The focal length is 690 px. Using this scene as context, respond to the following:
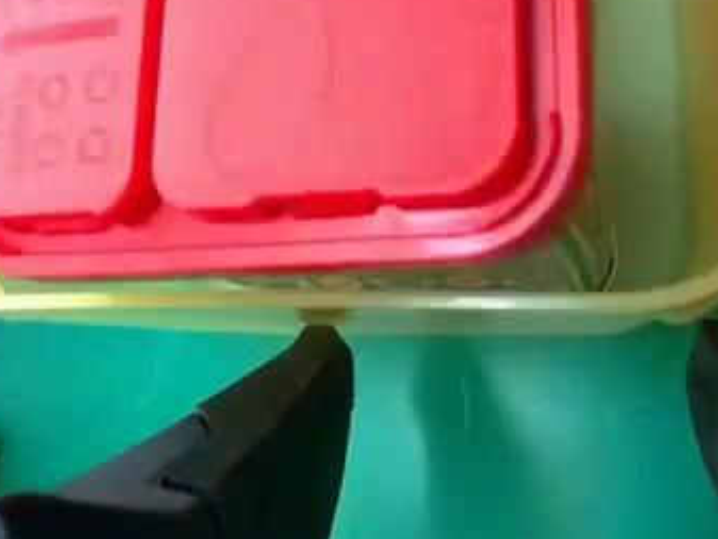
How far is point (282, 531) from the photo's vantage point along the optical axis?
0.077 meters

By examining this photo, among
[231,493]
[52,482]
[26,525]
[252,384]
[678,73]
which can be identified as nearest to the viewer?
[26,525]

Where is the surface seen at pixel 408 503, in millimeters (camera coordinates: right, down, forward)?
(10, 46, 138)

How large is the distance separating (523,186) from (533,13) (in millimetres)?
17

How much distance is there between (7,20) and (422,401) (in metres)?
0.097

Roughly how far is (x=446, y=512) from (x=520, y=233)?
88mm

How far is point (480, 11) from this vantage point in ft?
0.209

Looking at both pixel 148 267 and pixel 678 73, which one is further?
pixel 678 73

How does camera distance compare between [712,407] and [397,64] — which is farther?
[712,407]

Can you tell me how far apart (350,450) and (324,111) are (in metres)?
0.094

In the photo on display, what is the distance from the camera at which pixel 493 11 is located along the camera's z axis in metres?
0.063

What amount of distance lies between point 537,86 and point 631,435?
0.086 metres

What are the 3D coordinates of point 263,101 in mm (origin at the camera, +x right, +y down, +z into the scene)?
(-9, -17, 69)

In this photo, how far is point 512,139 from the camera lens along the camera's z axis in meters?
0.061

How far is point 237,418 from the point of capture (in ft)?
0.248

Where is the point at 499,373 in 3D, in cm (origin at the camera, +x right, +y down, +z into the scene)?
(2.8, 2.1, 13.7)

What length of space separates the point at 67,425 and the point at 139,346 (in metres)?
0.025

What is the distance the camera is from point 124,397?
169 mm

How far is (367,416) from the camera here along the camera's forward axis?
0.479ft

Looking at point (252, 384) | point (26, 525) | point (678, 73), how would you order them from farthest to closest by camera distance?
point (678, 73), point (252, 384), point (26, 525)

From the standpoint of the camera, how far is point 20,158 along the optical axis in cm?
7.8

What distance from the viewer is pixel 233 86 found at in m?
0.070
